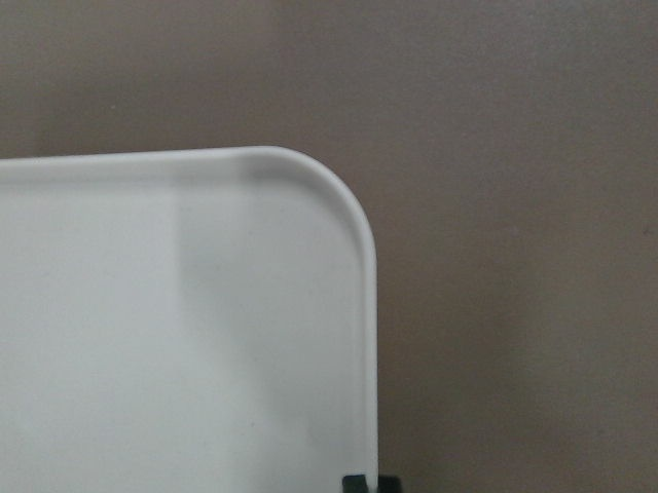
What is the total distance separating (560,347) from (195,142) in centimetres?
21.1

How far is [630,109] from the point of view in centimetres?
20.3

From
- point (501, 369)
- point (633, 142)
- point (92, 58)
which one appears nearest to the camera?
point (633, 142)

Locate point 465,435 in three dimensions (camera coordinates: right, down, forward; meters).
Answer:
(0.067, 0.095, 0.236)

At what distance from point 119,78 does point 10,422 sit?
184 mm

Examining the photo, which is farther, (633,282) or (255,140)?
(255,140)

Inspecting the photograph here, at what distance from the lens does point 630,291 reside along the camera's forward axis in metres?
0.210

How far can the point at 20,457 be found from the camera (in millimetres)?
214

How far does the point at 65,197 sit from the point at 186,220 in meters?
0.060

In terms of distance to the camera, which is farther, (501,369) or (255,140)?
(255,140)

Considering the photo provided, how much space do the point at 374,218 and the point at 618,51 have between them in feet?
0.417

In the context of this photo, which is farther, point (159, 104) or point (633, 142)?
point (159, 104)

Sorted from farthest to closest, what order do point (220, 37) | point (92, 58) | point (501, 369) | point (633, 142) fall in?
1. point (92, 58)
2. point (220, 37)
3. point (501, 369)
4. point (633, 142)

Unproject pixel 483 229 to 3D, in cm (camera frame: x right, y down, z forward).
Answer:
(7.2, -0.7, 22.4)

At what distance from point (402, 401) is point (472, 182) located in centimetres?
11.5

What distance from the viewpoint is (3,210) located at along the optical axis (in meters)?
0.222

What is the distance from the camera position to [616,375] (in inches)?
8.48

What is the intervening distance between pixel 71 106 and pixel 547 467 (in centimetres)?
32.1

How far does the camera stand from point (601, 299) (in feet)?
0.701

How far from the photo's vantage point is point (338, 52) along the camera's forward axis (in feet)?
0.766

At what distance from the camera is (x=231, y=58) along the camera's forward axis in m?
0.248

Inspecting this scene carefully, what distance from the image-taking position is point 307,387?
0.668 feet

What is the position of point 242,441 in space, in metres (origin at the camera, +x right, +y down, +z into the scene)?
(-0.038, 0.084, 0.204)
